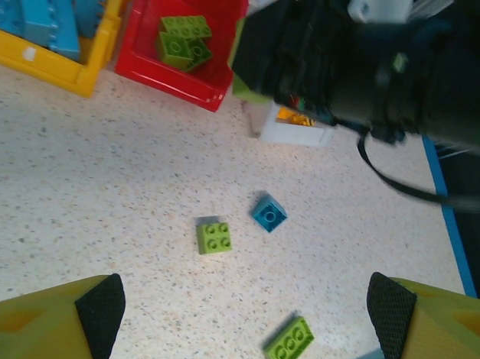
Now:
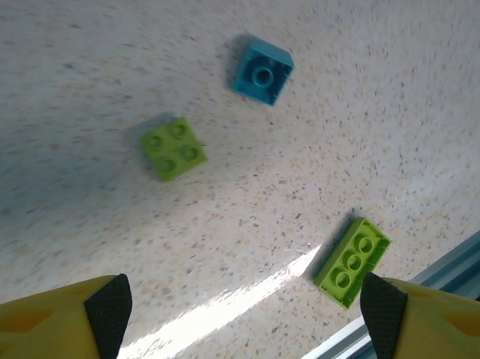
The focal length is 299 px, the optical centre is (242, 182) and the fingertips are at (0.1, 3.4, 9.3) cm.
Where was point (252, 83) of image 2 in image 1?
[263, 217]
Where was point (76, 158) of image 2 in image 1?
[161, 223]
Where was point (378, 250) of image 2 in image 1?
[306, 342]
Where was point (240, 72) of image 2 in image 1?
[260, 210]
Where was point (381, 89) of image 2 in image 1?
[324, 244]
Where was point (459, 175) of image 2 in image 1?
[359, 312]
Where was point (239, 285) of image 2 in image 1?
[220, 336]
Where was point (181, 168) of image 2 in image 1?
[217, 249]
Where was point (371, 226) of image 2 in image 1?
[305, 324]
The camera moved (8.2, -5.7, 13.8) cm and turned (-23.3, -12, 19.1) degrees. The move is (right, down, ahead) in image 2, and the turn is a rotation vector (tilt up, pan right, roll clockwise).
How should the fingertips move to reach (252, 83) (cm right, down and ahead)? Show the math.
In image 1: (263, 217)
Lens distortion: small
With the camera's turn undone = (263, 217) rotated by (23.3, 12, -19.1) degrees = (320, 72)
Shift in x = 320 - 252 = 68 px
Pixels from centre = 320 - 242 = 78 px
Depth = (focal length * move right - pixels from centre * move ahead) / shift = (299 * 8.2 - 78 * 13.8) / 68 = (2451.8 - 1076.4) / 68 = 1375.4 / 68 = 20.2 cm
Right of the camera = (x - centre x) * depth / focal length = (252 - 242) * 20.2 / 299 = 0.7 cm
Down from the camera = (y - centre y) * depth / focal length = (83 - 182) * 20.2 / 299 = -6.7 cm
From the fingertips = (right, down, depth) - fingertips = (0.7, -6.7, 20.2) - (0.1, 3.4, 9.3) = (0.6, -10.1, 10.9) cm
Would closing now pinch that exact spot? no
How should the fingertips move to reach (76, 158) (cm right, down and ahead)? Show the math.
In image 1: (161, 223)
Lens distortion: small
With the camera's turn undone = (161, 223) rotated by (23.3, 12, -19.1) degrees = (222, 116)
Shift in x = 222 - 76 = 146 px
Pixels from centre = 222 - 242 = -20 px
Depth = (focal length * move right - pixels from centre * move ahead) / shift = (299 * 8.2 - (-20) * 13.8) / 146 = (2451.8 - (-276)) / 146 = 2727.8 / 146 = 18.7 cm
Right of the camera = (x - centre x) * depth / focal length = (76 - 242) * 18.7 / 299 = -10.4 cm
Down from the camera = (y - centre y) * depth / focal length = (158 - 182) * 18.7 / 299 = -1.5 cm
From the fingertips = (right, down, depth) - fingertips = (-10.4, -1.5, 18.7) - (0.1, 3.4, 9.3) = (-10.5, -4.9, 9.4) cm
Would closing now pinch that exact spot? no
